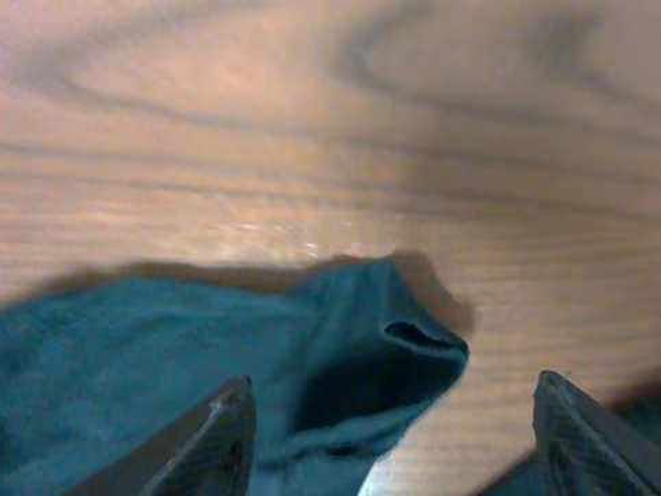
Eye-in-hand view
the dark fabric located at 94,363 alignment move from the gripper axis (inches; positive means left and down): (5, 2)
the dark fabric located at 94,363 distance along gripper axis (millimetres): 80
